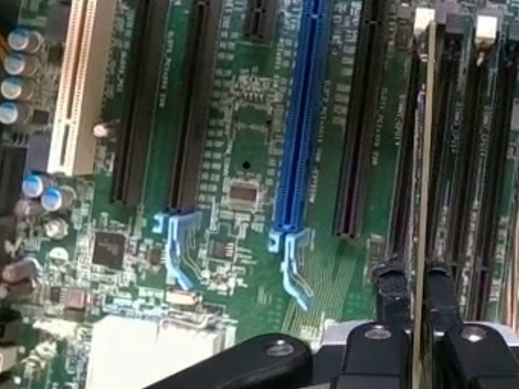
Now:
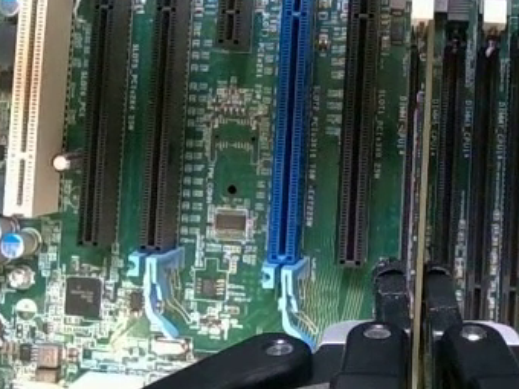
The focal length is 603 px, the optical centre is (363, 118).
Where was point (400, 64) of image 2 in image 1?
[402, 67]
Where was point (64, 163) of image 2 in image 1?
[102, 132]
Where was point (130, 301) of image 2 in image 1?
[150, 256]
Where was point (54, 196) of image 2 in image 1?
[90, 159]
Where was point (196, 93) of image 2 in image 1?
[221, 79]
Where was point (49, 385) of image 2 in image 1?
[74, 324]
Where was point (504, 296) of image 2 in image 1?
[476, 275]
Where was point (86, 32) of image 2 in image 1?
[128, 18]
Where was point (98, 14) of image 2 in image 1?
[141, 3]
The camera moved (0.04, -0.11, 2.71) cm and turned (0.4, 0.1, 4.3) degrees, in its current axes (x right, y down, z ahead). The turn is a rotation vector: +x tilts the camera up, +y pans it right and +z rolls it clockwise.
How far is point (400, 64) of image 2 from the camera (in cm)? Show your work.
Same point in image 1: (402, 67)
Lens distortion: small
Without the rotation = (402, 67) rotated by (-0.4, -0.1, -4.3) degrees = (397, 69)
Disparity in y = 69 − 64 = 5 px, too small to triangulate
Depth ≈ 18.8 cm
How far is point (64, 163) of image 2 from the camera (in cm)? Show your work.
Same point in image 1: (102, 132)
Lens distortion: small
Without the rotation = (102, 132) rotated by (-0.4, -0.1, -4.3) degrees = (103, 156)
Disparity in x = 103 − 64 = 39 px
Pixels from centre = 103 − 363 = -260 px
Depth = (focal length × move right − pixels from centre × move ahead) ÷ disparity = (603 × 0.04 − (-260) × 2.71) ÷ 39 = (24.12 − (-704.6)) ÷ 39 = 728.72 ÷ 39 = 18.7 cm
